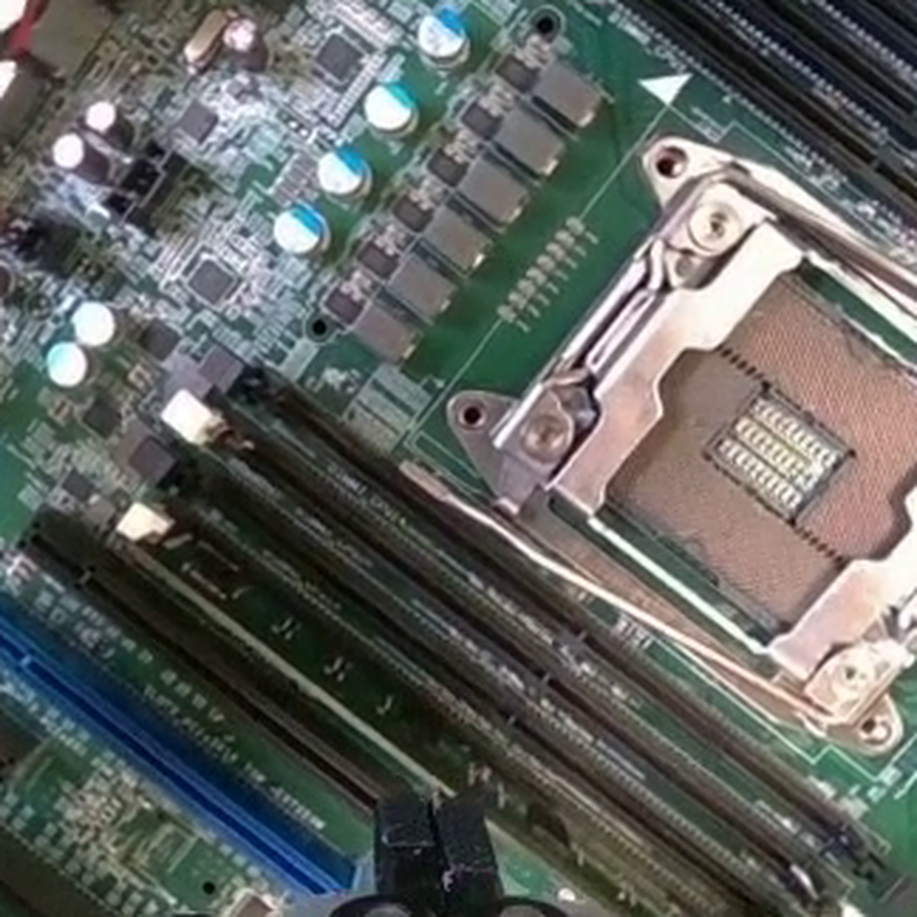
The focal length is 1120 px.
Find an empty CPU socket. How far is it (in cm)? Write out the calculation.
Position in the image: (788, 451)
Endpoints: (654, 602), (905, 270)
Span in the image = sqrt((905 - 654)^2 + (602 - 270)^2) = 416 px
Actual span ≈ 7.3 cm
Distance from the camera = focal length * actual span / span in the image = 1120 * 7.3 / 416 = 19.7 cm
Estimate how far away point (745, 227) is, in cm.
19.0
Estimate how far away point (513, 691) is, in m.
0.21
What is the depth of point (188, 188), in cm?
20.7
